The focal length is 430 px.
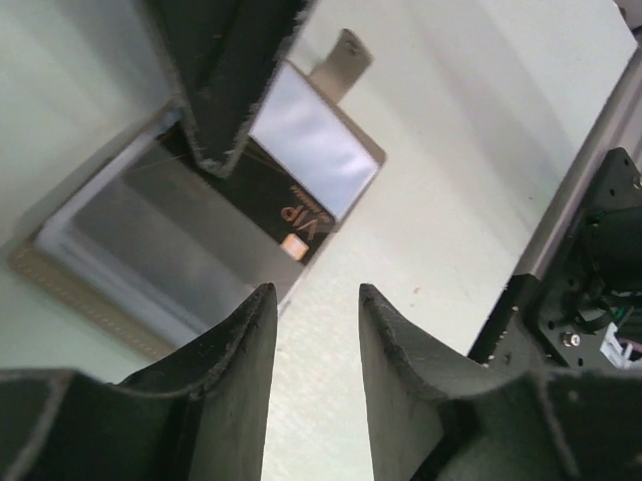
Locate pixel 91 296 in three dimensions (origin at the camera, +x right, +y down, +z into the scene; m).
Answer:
(-0.091, 0.022, 0.169)

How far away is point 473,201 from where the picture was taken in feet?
0.949

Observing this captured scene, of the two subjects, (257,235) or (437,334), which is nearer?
(257,235)

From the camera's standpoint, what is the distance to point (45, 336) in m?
0.166

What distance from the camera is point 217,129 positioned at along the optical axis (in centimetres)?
16.9

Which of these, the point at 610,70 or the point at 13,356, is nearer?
the point at 13,356

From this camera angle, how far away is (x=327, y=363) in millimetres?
222

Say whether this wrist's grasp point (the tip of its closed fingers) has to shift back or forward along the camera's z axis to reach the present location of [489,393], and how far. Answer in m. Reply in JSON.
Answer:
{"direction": "back", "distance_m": 0.109}

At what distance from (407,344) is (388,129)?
0.194 meters

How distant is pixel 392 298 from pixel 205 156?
0.132 meters

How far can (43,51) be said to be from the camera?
179 mm

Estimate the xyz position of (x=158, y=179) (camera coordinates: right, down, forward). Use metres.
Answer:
(-0.067, -0.025, 0.177)

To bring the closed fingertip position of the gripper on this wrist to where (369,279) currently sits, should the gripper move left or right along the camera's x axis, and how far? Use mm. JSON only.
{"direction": "right", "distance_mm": 29}

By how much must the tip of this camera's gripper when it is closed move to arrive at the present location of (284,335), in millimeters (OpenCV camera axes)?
(-17, 29, 63)

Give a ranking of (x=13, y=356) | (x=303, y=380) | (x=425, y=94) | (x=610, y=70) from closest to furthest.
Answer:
(x=13, y=356) → (x=303, y=380) → (x=425, y=94) → (x=610, y=70)

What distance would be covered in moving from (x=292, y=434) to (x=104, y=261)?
0.390 ft

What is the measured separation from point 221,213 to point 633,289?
29.1 centimetres

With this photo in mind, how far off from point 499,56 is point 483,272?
0.546ft

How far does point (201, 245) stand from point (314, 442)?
0.114 metres

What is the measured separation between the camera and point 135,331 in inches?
6.97

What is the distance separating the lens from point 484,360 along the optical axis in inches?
10.72

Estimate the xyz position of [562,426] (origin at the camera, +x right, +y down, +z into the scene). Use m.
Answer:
(0.018, 0.014, 0.031)

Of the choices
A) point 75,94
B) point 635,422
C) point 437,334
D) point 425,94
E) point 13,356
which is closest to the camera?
point 635,422

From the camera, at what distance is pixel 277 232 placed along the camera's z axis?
0.199 metres

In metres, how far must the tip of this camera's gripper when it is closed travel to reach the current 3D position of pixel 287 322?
0.070

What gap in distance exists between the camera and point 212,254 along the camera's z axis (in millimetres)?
182
